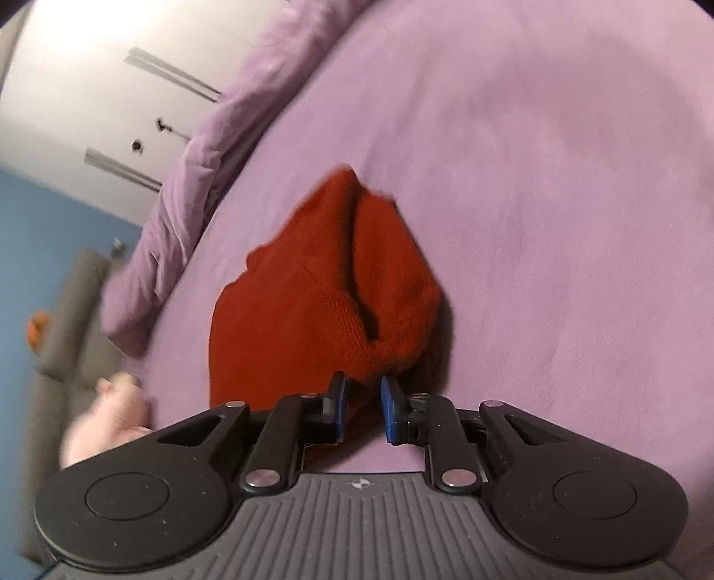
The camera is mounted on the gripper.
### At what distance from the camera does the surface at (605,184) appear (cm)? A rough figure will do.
13 cm

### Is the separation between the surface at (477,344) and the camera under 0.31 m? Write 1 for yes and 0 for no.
1

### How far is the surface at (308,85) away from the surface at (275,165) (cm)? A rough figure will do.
26 cm

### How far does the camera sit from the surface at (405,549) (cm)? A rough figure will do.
4 cm

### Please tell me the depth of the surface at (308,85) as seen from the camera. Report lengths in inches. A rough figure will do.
25 in

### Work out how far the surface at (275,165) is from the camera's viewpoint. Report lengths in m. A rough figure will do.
0.57 m

